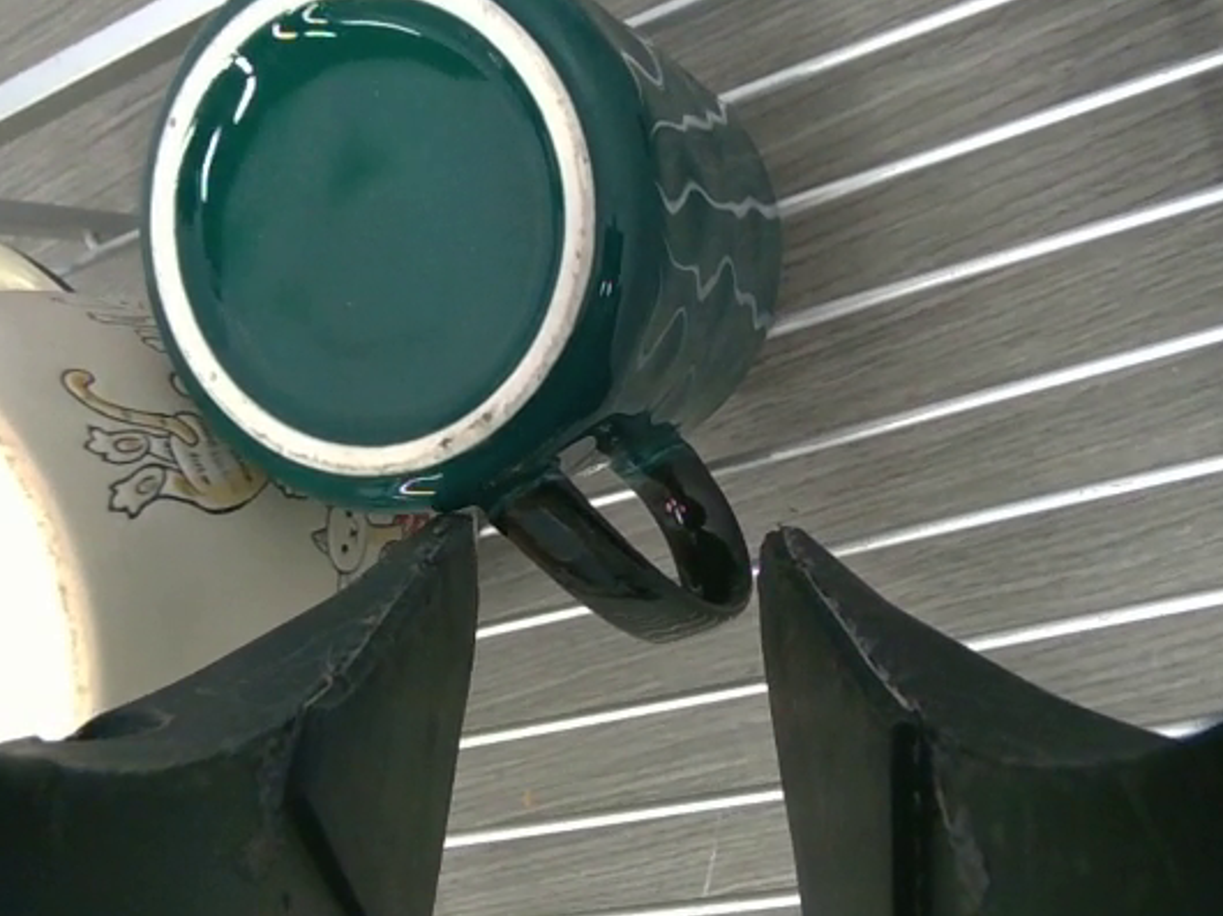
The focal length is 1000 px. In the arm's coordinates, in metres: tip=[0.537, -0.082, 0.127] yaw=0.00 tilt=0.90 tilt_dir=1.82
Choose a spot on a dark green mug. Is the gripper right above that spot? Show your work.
Dark green mug: pixel (464, 250)
Spot straight below the gripper: (613, 546)
Error right in the image: about -0.013 m
Error up in the image: about 0.042 m
Image right, in the arm's axes = (cos(yaw), sin(yaw)) = (cos(0.00), sin(0.00)) = (1.000, 0.000)
Image up, in the arm's axes = (-sin(yaw), cos(yaw)) = (0.000, 1.000)
Move = error right * image right + error up * image up = -0.013 * (1.000, 0.000) + 0.042 * (0.000, 1.000) = (-0.013, 0.042) m
Goal = tip + move = (0.537, -0.082) + (-0.013, 0.042) = (0.524, -0.040) m
Length of the move = sqrt((-0.013)^2 + 0.042^2) = 0.044 m
Lined up (within 0.02 m)? 0.044 >= 0.02, so no
